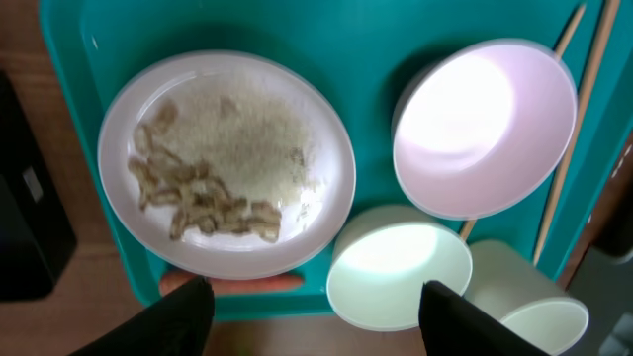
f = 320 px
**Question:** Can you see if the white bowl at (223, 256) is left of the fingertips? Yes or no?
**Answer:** yes

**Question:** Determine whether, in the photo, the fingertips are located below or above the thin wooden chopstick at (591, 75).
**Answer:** The fingertips appear below the thin wooden chopstick at (591, 75) in the photo.

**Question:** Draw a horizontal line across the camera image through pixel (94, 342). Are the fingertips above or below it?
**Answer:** In the camera image, the fingertips are above pixel (94, 342).

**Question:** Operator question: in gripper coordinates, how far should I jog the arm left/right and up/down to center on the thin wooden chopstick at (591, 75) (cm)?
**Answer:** Shift 20.5 cm right and 3.7 cm up.

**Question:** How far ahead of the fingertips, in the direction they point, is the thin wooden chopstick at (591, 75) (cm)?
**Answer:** It's 17.6 cm.

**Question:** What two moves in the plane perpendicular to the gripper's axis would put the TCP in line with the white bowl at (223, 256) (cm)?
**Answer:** Go 8.3 cm left and 11.4 cm down.

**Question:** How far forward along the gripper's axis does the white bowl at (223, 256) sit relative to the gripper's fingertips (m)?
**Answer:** That'd be 0.152 m.

